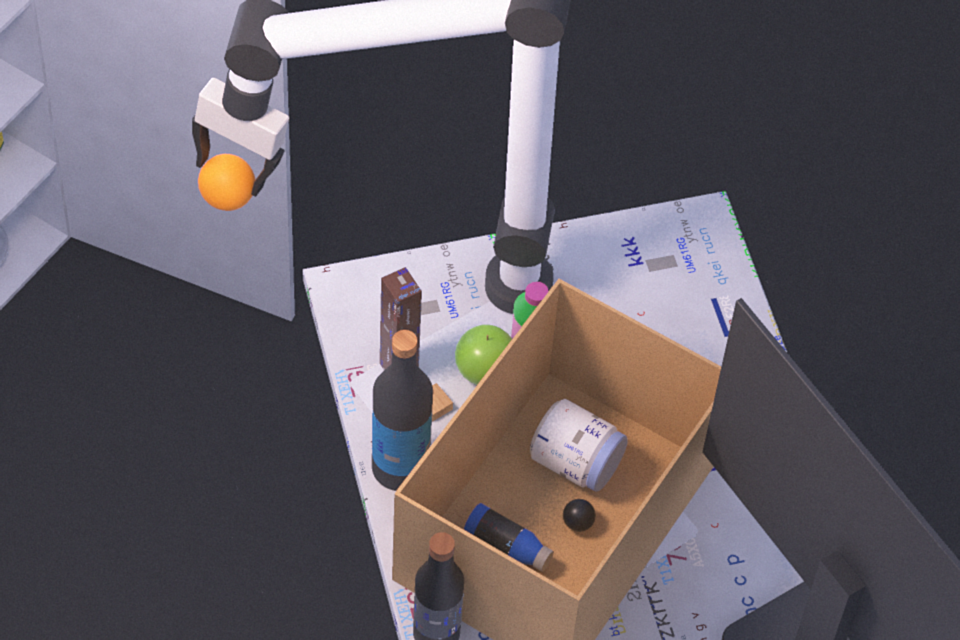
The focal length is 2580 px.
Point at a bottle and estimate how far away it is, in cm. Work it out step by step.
Pixel: (400, 414)
Opposite edges: (372, 410), (432, 410)
Size in pixels = 432 - 372 = 60 px
Physical size ≈ 7.5 cm
Distance from the camera = focal length * physical size / size in pixels = 2580 * 7.5 / 60 = 322.5 cm
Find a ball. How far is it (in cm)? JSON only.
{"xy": [579, 515], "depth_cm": 330.1}
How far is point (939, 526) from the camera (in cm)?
442.4
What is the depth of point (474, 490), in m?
3.361
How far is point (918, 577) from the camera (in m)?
2.868
